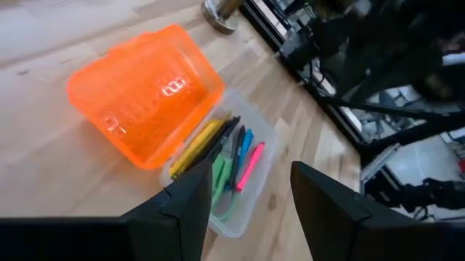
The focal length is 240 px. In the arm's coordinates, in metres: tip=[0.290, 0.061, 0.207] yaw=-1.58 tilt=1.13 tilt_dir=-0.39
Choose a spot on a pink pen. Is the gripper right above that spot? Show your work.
Pink pen: pixel (250, 167)
Where the gripper would land: (121, 247)
Gap right in the image ≈ 0.156 m
Gap up in the image ≈ 0.131 m
Image right, in the arm's axes = (cos(yaw), sin(yaw)) = (cos(-1.58), sin(-1.58)) = (-0.009, -1.000)
Image up, in the arm's axes = (-sin(yaw), cos(yaw)) = (1.000, -0.009)
Move = gap right * image right + gap up * image up = 0.156 * (-0.009, -1.000) + 0.131 * (1.000, -0.009) = (0.130, -0.157) m
Goal = tip + move = (0.290, 0.061) + (0.130, -0.157) = (0.420, -0.096) m
Length of the move = sqrt(0.130^2 + (-0.157)^2) = 0.204 m
Lined up (within 0.02 m)? 0.204 >= 0.02, so no
